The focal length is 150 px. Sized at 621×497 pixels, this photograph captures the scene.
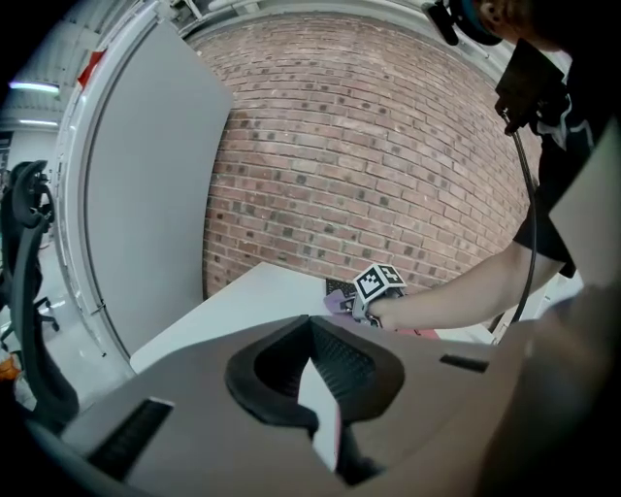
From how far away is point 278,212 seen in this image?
24.67 inches

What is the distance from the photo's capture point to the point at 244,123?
0.55m

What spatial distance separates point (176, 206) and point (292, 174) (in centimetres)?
48.1

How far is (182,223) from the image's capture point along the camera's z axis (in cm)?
48.1

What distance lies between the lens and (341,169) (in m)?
0.56

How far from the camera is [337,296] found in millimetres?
401

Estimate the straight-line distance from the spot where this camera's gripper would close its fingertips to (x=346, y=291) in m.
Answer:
0.47

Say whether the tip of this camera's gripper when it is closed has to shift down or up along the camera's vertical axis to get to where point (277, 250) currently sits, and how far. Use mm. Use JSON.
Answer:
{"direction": "up", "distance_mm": 32}

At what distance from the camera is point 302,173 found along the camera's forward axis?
22.83 inches

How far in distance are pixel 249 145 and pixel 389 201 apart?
677 millimetres

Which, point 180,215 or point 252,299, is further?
point 180,215

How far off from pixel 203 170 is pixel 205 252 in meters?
0.44

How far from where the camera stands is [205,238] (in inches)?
27.53

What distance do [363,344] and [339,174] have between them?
24.32 inches

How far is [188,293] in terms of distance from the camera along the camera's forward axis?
584 mm

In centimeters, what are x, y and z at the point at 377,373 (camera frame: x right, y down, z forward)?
(2.7, 4.9, 4.2)

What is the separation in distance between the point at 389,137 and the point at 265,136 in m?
0.55

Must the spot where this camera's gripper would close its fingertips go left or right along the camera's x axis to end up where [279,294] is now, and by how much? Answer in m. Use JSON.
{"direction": "left", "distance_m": 0.103}

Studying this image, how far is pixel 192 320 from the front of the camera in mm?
258

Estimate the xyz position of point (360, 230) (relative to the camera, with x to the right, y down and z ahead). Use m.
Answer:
(0.222, -0.067, 0.605)

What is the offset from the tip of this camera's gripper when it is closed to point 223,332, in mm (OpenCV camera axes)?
(-191, 133, 153)

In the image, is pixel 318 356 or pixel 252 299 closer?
pixel 318 356

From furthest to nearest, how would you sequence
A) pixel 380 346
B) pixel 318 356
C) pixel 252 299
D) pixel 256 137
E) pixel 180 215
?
pixel 256 137, pixel 180 215, pixel 252 299, pixel 318 356, pixel 380 346

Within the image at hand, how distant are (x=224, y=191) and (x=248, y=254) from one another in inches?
13.16

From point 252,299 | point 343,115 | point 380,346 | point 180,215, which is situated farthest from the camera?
point 343,115

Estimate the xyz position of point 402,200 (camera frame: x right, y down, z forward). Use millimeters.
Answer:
(404, -198, 555)

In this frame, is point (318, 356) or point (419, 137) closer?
point (318, 356)
